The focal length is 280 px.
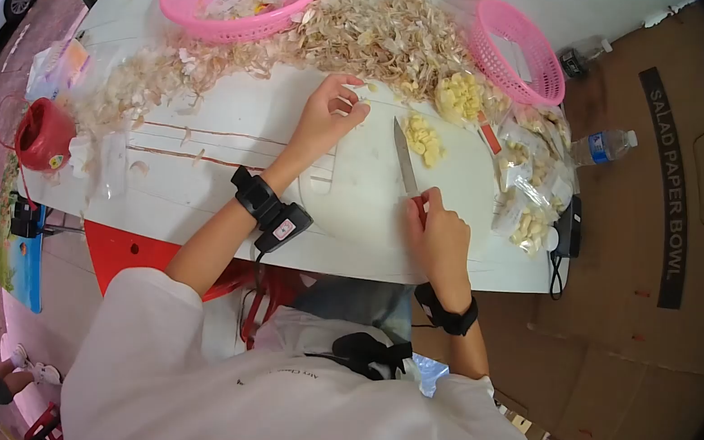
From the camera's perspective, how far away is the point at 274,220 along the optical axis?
1.015ft

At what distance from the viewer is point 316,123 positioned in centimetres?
30.0

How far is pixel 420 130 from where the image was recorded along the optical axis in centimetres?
38.8

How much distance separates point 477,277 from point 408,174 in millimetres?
204

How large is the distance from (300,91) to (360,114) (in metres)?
0.115

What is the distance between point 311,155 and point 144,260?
0.474 m

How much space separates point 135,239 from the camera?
0.475 metres

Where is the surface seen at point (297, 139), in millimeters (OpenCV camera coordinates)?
(-61, -91, 300)

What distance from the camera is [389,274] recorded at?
0.370m

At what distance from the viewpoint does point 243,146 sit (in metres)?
0.339

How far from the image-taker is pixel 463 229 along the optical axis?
0.327m

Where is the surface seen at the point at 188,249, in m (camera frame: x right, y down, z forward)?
(-0.183, 0.034, 0.272)

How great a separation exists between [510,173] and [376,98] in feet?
0.860

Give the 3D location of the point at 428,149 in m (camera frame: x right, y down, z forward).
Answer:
(0.115, -0.105, 0.395)

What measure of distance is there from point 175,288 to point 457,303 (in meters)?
0.325

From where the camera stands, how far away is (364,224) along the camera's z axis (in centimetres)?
36.6

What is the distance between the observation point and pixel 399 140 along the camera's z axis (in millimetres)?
379

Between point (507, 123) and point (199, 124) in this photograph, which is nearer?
point (199, 124)

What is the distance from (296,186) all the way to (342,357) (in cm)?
27.0
